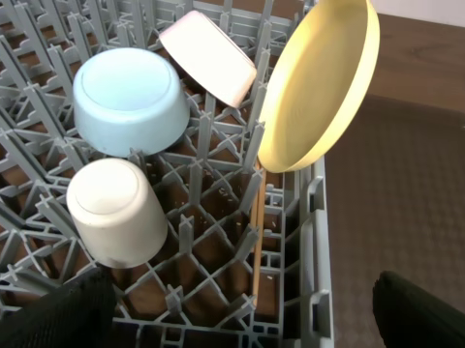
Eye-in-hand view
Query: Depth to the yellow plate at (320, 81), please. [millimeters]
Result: 324 mm
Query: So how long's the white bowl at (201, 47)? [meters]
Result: 0.102 m
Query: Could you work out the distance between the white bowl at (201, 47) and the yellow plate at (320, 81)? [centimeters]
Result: 12.6 cm
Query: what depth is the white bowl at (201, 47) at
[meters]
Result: 0.314 m
